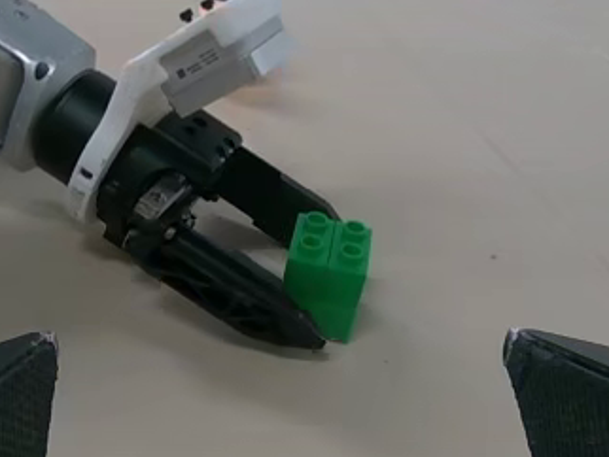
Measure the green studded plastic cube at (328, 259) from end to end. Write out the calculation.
Actual span ≈ 3.7 cm
Edges: (314, 317), (338, 222)
Apparent span = √((338 − 314)² + (317 − 222)²) = 98 px
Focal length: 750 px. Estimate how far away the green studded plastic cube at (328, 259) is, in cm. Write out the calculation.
Depth = focal length × actual span ÷ apparent span = 750 × 3.7 ÷ 98 = 28.3 cm
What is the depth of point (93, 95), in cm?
28.9
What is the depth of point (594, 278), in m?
0.34
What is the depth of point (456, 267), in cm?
33.5
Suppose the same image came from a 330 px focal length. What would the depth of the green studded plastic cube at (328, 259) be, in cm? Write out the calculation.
Depth = focal length × actual span ÷ apparent span = 330 × 3.7 ÷ 98 = 12.5 cm
